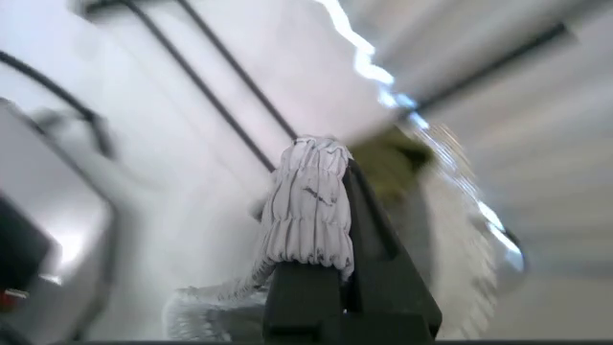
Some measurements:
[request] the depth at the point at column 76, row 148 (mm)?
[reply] 713 mm
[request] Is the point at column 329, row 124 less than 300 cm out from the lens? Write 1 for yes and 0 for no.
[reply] 1
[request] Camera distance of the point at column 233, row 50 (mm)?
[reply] 1012 mm
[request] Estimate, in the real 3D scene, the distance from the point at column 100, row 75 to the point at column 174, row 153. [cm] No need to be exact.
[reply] 27 cm
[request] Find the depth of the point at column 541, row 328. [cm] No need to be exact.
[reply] 103 cm
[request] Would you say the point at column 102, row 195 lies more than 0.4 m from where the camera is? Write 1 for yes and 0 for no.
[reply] 1
